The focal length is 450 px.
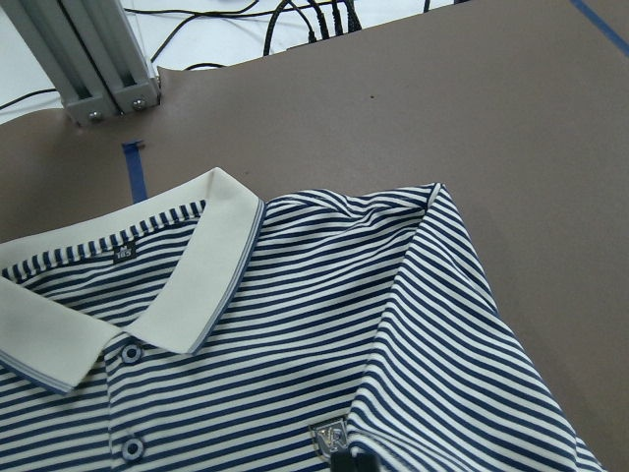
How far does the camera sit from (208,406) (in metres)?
0.24

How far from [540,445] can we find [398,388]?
66 mm

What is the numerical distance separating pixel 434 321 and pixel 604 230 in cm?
14.1

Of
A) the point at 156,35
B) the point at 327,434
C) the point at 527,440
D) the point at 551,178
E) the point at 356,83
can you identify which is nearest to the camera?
the point at 527,440

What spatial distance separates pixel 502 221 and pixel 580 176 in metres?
0.07

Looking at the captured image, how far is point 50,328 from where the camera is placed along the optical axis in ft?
0.85

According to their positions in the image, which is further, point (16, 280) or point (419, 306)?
point (16, 280)

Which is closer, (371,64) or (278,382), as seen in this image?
(278,382)

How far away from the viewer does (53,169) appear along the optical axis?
1.083 feet

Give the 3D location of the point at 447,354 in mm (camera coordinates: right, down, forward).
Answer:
(65, 59, 225)

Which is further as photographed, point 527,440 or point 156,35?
point 156,35

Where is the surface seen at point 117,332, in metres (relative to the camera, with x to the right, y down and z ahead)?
(-0.112, 0.056, 0.257)

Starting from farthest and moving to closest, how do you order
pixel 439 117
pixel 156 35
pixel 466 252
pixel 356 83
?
pixel 156 35 > pixel 356 83 > pixel 439 117 > pixel 466 252

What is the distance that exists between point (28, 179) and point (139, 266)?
12.5 cm

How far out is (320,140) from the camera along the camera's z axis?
335mm

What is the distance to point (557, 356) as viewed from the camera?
9.82 inches

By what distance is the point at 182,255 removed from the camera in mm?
282

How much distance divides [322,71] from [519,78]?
0.511 ft

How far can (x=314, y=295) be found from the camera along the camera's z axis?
0.880 feet

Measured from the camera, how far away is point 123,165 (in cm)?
32.9

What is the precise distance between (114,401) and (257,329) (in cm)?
8.3

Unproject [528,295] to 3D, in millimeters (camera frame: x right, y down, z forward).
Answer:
(125, 36, 268)

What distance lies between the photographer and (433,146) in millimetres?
328
